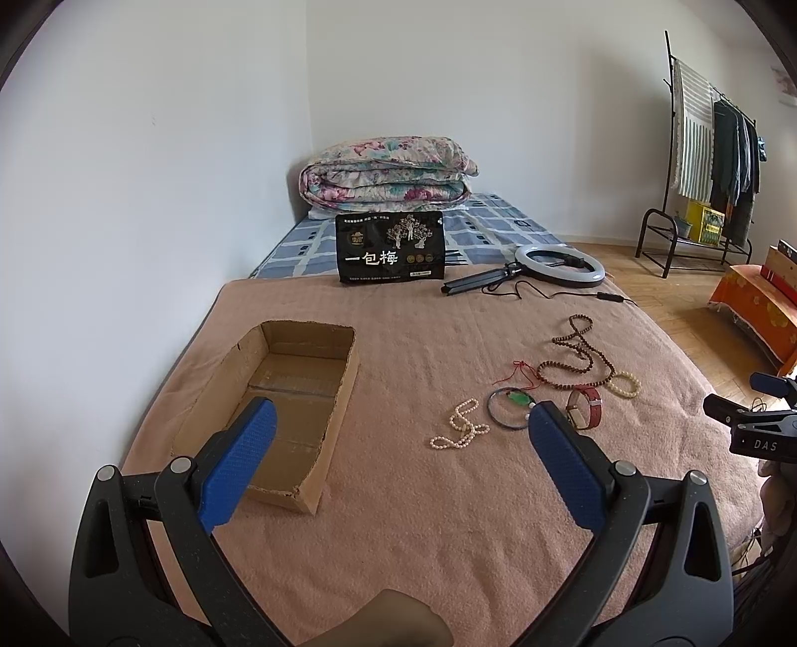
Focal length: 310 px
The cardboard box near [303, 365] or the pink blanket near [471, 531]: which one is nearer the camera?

The pink blanket.

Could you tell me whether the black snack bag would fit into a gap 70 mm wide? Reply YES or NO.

NO.

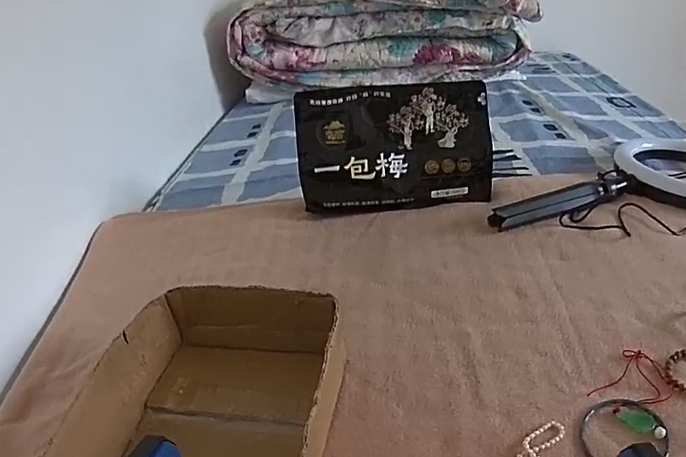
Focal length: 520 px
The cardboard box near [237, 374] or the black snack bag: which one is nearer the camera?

The cardboard box.

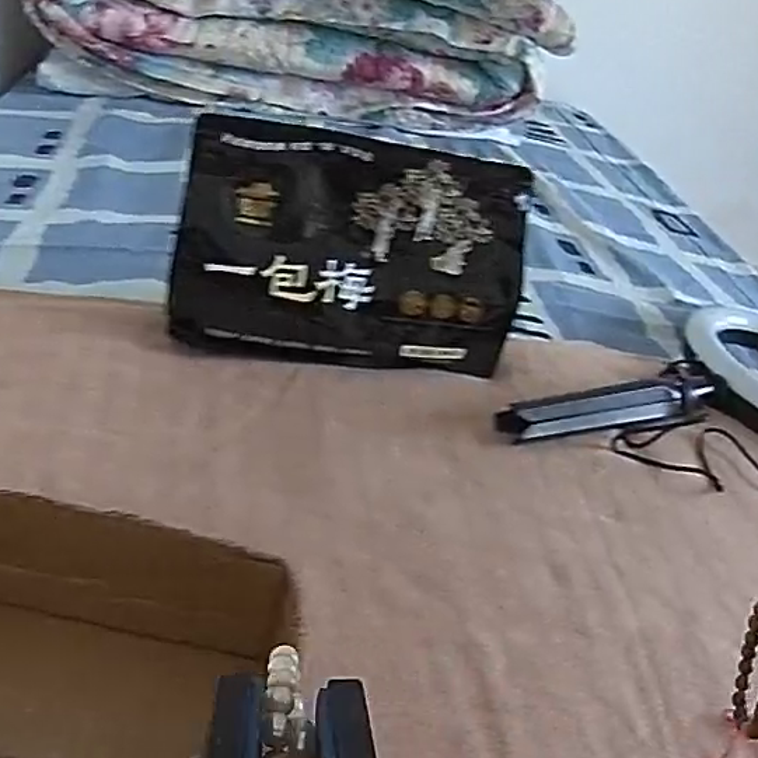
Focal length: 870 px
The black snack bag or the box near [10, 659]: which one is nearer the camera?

The box.

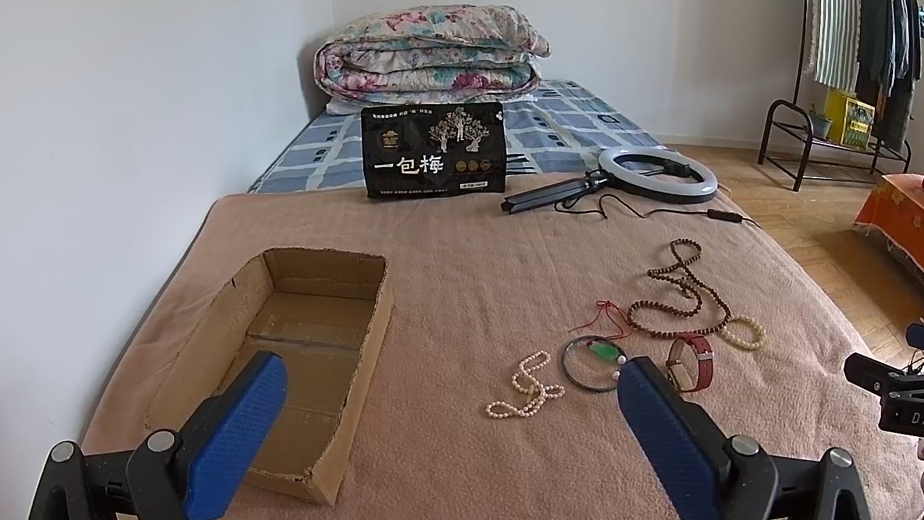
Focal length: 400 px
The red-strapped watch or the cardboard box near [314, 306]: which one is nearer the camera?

The red-strapped watch.

